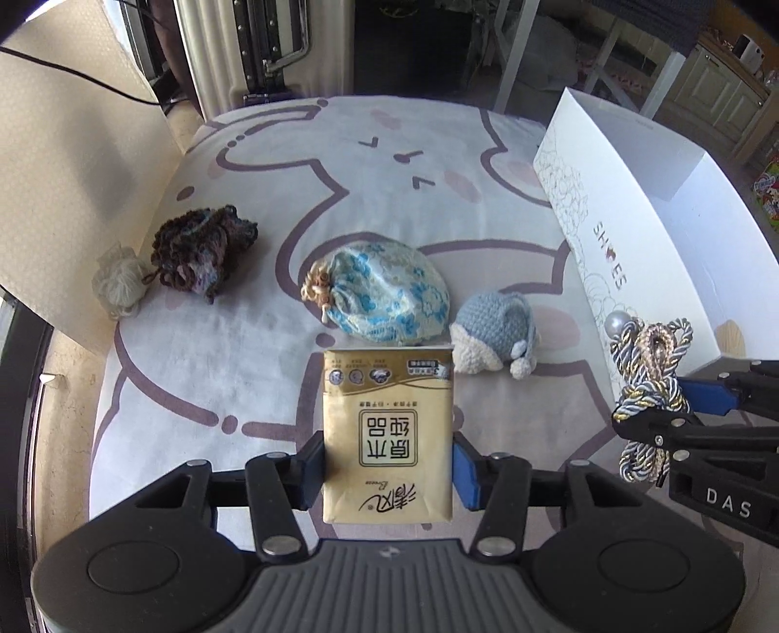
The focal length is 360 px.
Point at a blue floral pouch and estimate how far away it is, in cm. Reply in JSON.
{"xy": [384, 294], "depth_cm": 24.7}
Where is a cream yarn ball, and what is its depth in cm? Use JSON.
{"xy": [119, 282], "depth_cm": 25.0}
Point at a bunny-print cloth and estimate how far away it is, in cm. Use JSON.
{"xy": [414, 161], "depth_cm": 34.3}
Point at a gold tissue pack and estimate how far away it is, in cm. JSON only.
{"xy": [388, 433], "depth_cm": 12.6}
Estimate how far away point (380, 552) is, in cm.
5.8
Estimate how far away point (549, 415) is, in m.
0.239
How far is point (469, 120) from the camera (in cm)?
37.9
